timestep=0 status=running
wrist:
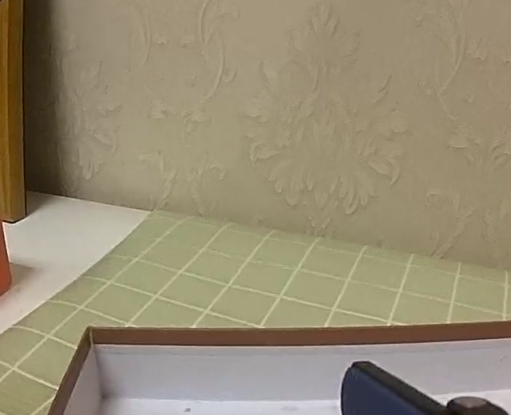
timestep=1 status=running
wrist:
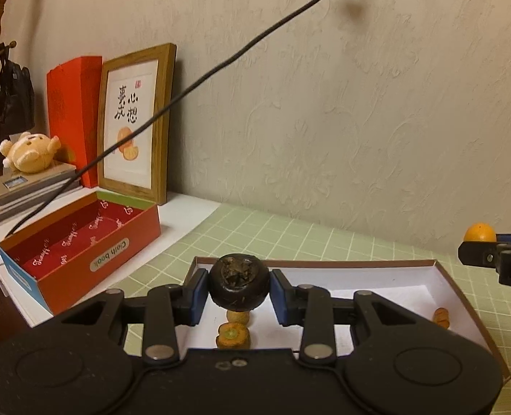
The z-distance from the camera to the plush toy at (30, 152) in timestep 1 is 20.3 inches.
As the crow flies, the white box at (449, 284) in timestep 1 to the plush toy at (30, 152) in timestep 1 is 35.8 inches.
